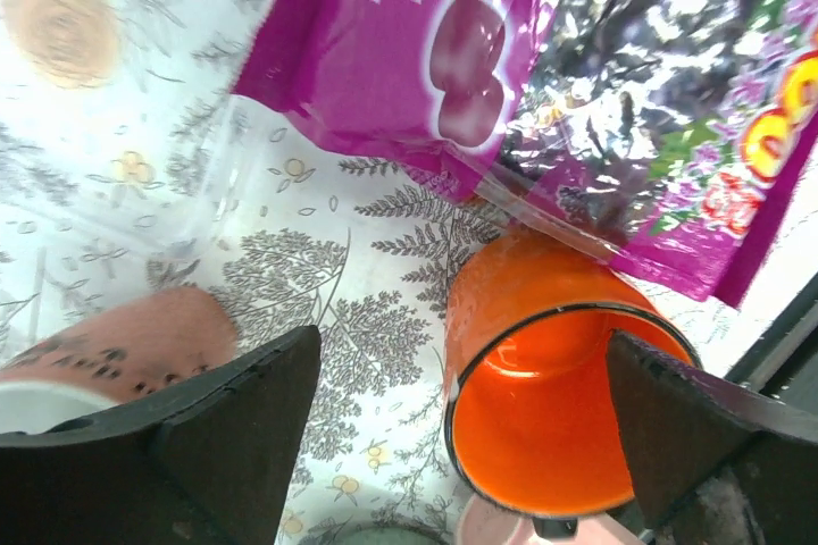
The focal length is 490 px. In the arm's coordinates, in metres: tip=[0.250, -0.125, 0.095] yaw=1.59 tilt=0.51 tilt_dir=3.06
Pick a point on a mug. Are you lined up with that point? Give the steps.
Mug: pixel (540, 303)
Going straight down, the gripper lands at: (452, 254)
Offset right in the image ≈ 0.024 m
Offset up in the image ≈ 0.011 m (as if seen from straight overhead; perspective puts the point's pixel below the landing spot)
Image right, in the arm's axes = (cos(yaw), sin(yaw)) = (cos(1.59), sin(1.59)) = (-0.019, 1.000)
Image up, in the arm's axes = (-sin(yaw), cos(yaw)) = (-1.000, -0.019)
Move = offset right × image right + offset up × image up = 0.024 × (-0.019, 1.000) + 0.011 × (-1.000, -0.019) = (-0.011, 0.024) m
Target = tip + move = (0.250, -0.125) + (-0.011, 0.024) = (0.239, -0.101) m
Length of the move = √((-0.011)² + 0.024²) = 0.026 m
Lined up (within 0.02 m)? 0.026 ≥ 0.02, so no
